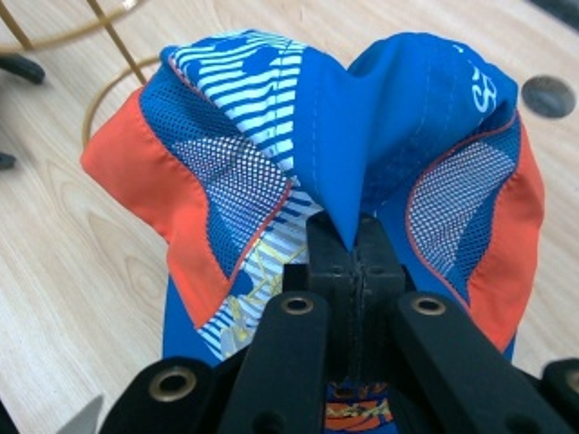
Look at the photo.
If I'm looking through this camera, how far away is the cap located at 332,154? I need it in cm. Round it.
It's roughly 10 centimetres from the lens.
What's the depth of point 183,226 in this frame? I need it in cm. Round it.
14 centimetres from the camera.
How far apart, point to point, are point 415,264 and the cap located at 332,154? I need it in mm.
Straight line: 53 millimetres.
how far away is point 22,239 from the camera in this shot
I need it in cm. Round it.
About 34 centimetres.
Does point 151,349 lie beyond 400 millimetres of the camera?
No
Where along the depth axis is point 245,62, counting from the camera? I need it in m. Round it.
Close to 0.11 metres.
